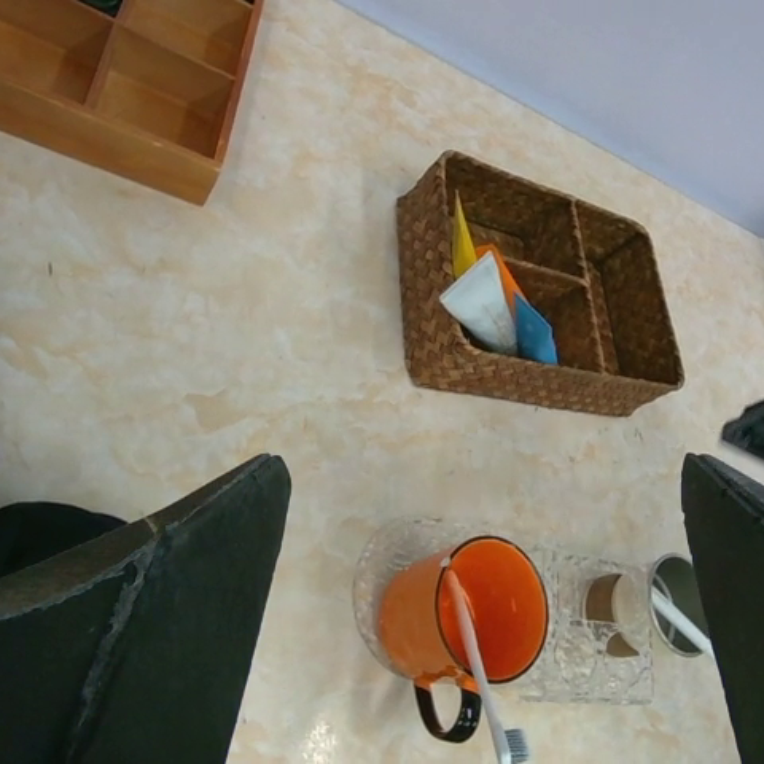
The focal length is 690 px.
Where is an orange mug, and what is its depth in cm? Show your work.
Position in the image: (497, 572)
Edge pixels: (401, 672), (545, 593)
Size in the image = √((545 - 401)² + (672 - 593)²) = 164 px
Real size ≈ 10.7 cm
Depth = focal length · real size / size in the image = 690 · 10.7 / 164 = 45.0 cm
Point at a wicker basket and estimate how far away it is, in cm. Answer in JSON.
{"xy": [576, 250], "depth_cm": 64.5}
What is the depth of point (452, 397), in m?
0.592
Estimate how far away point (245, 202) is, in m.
0.541
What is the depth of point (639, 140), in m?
0.902
